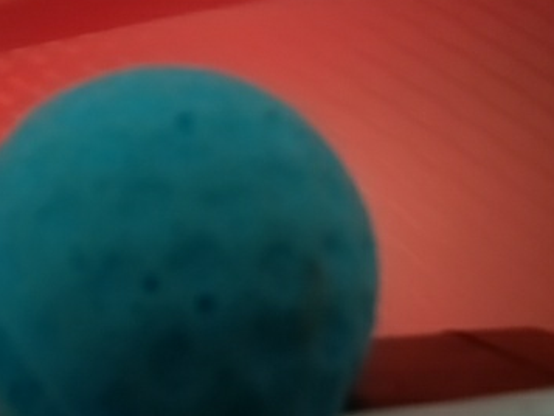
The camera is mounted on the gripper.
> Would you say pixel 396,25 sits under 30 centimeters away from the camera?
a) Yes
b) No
a
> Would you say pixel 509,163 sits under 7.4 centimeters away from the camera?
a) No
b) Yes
a
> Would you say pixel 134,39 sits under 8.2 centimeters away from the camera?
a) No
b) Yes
a
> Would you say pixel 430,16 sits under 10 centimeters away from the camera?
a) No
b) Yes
a
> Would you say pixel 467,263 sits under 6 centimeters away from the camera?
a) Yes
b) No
b
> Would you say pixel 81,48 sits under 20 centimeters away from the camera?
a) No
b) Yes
b
